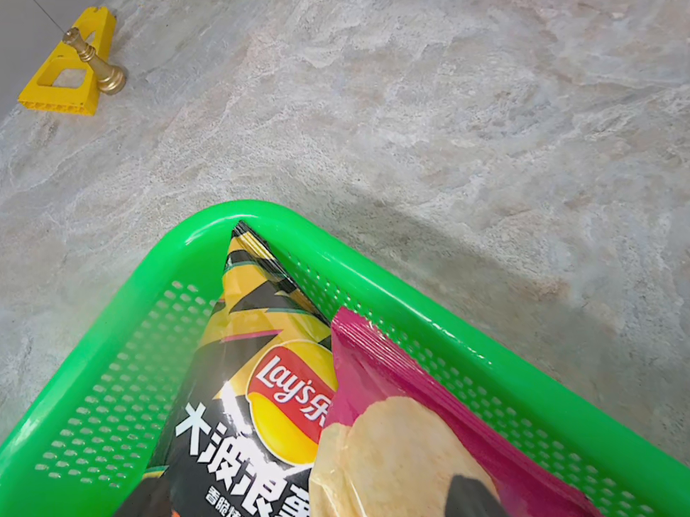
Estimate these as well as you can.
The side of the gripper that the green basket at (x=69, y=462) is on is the left.
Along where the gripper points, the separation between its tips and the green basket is 5.4 inches.
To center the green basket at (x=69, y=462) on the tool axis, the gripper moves 5.8 inches to the left and 6.4 inches down.
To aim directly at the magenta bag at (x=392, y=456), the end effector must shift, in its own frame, down.
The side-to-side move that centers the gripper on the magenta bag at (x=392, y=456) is 1.2 inches to the right.
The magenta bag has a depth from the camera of 6.9 inches.
